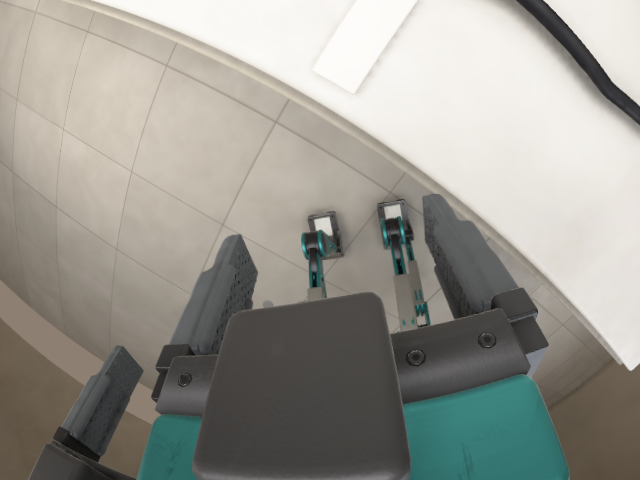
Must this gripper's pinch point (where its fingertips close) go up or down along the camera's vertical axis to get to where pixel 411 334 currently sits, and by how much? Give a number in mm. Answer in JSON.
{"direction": "down", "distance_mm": 25}

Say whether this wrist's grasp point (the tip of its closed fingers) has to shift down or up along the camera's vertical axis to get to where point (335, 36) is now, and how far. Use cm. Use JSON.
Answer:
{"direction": "up", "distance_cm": 18.4}

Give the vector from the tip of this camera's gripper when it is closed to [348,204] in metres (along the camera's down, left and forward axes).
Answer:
(-0.136, -0.103, 1.009)

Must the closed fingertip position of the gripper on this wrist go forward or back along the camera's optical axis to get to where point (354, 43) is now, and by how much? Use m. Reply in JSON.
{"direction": "forward", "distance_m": 0.077}

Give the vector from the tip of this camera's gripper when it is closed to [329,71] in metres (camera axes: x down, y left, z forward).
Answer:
(-0.154, -0.001, 0.093)

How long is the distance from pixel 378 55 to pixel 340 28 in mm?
43

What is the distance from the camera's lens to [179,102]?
39.17 inches

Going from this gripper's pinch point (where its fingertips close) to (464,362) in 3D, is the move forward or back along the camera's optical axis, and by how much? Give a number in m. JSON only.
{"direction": "back", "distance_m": 0.100}

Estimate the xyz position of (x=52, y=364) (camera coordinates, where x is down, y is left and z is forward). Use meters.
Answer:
(1.492, 3.206, 2.405)

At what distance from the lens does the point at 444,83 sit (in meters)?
0.249

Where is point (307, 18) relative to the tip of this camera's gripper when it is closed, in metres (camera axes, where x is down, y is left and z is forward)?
(-0.204, 0.019, 0.071)

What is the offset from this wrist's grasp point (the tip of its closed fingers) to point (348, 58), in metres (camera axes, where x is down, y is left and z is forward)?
(-0.165, -0.019, 0.085)

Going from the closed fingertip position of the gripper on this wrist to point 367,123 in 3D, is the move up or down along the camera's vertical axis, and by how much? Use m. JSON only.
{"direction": "up", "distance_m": 0.112}

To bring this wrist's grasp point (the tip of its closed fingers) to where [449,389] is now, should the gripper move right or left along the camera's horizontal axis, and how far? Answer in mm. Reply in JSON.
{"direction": "right", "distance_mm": 20}

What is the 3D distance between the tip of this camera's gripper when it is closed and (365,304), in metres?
0.106

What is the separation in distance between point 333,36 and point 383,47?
0.153 ft

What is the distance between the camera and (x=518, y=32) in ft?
0.682

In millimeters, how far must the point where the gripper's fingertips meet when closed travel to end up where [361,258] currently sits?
1148

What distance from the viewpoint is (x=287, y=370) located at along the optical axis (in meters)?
0.045

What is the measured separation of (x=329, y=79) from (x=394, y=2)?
0.325ft
